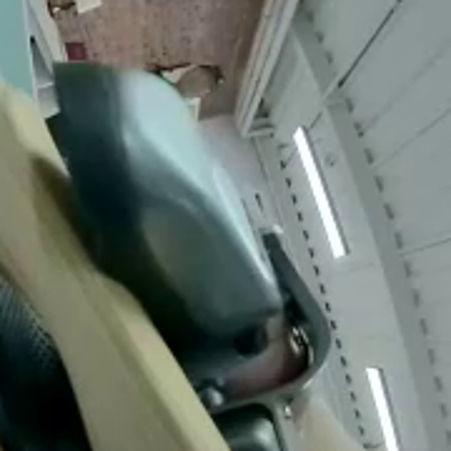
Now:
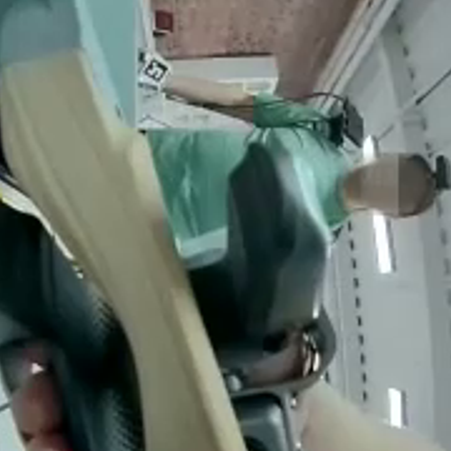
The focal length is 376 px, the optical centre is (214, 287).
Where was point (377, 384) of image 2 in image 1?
[355, 366]
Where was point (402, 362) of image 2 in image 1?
[373, 340]
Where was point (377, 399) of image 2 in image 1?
[358, 380]
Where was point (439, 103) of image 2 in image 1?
[360, 82]
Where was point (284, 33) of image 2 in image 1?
[199, 41]
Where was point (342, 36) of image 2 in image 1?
[255, 33]
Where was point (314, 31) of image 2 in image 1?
[227, 33]
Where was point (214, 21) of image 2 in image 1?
[126, 42]
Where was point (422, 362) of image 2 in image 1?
[392, 336]
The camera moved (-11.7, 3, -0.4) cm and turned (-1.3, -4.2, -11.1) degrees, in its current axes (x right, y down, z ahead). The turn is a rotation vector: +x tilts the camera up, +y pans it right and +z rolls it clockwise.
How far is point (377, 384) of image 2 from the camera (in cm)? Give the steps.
Match in image 1: (355, 366)
Lens distortion: too large to triangulate
Estimated depth ~ 384.0 cm
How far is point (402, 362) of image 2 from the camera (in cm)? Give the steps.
Match in image 1: (373, 340)
Lens distortion: too large to triangulate
Estimated depth ~ 329.1 cm
